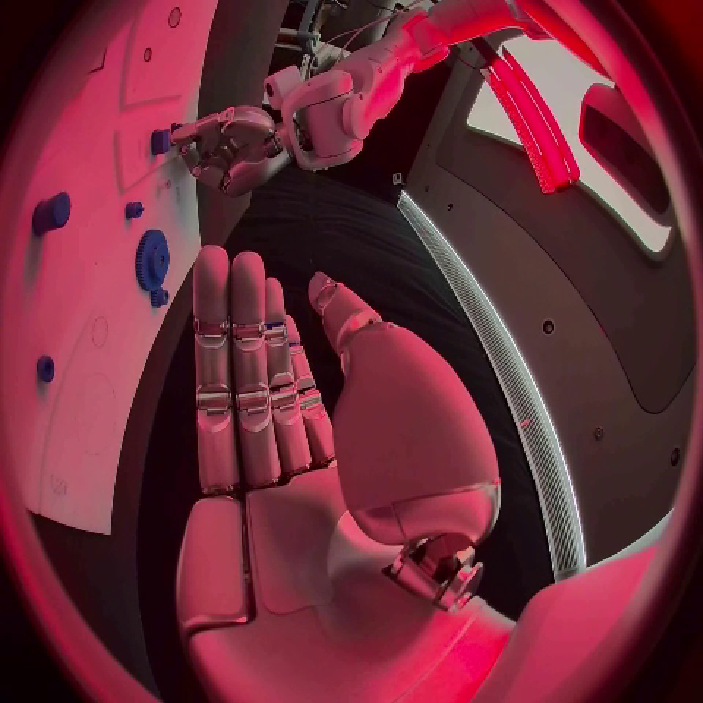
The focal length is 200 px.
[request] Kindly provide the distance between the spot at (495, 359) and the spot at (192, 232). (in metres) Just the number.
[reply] 1.263
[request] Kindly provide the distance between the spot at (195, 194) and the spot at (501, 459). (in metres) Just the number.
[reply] 1.197
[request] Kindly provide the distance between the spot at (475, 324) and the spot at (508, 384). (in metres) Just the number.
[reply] 0.353
